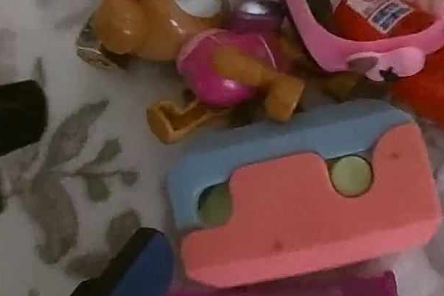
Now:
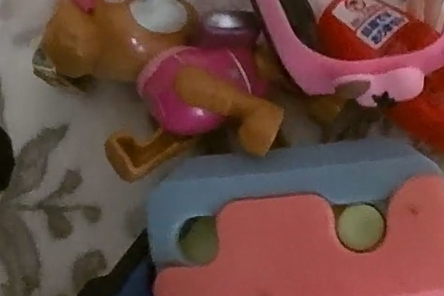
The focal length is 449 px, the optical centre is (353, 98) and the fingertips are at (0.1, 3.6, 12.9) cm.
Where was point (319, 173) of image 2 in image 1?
[318, 132]
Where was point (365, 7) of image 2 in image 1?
out of view
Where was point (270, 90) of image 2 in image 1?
[293, 68]
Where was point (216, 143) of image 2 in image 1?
[244, 114]
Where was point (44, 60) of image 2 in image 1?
[89, 41]
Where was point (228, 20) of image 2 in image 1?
[257, 8]
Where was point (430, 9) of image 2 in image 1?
[432, 1]
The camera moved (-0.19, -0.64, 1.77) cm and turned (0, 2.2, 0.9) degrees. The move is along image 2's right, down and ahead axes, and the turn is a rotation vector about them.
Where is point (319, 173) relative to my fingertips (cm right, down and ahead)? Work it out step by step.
Match in image 1: (318, 132)
Lens distortion: small
Corrected for the turn = (318, 132) rotated by (0, -2.2, -0.9) degrees = (301, 133)
Shift in y = 133 - 173 = -40 px
Pixels from centre = 133 - 98 = 35 px
Depth = (focal length × move down - pixels from centre × move ahead) / shift = (449 × (-0.64) - 35 × 1.77) / (-40) = (-287.36 - 61.95) / (-40) = -349.31 / (-40) = 8.7 cm
Right of the camera = (x - centre x) × depth / focal length = (319 - 353) × 8.7 / 449 = -0.7 cm
Down from the camera = (y - centre y) × depth / focal length = (173 - 98) × 8.7 / 449 = 1.5 cm
From the fingertips = (right, down, depth) - fingertips = (-0.7, 1.5, 8.7) - (0.1, 3.6, 12.9) = (-0.8, -2.1, -4.2) cm
If I closed now, would that point be between the fingertips? no
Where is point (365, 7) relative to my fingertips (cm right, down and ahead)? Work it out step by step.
Match in image 1: out of view, so can't triangulate
Estimated depth ≈ 11.7 cm
Right of the camera = (x - centre x) × depth / focal length = (365 - 353) × 11.7 / 449 = 0.3 cm
Down from the camera = (y - centre y) × depth / focal length = (7 - 98) × 11.7 / 449 = -2.4 cm
From the fingertips = (right, down, depth) - fingertips = (0.3, -2.4, 11.7) - (0.1, 3.6, 12.9) = (0.2, -6.0, -1.2) cm
If I closed now, would that point be between the fingertips? no
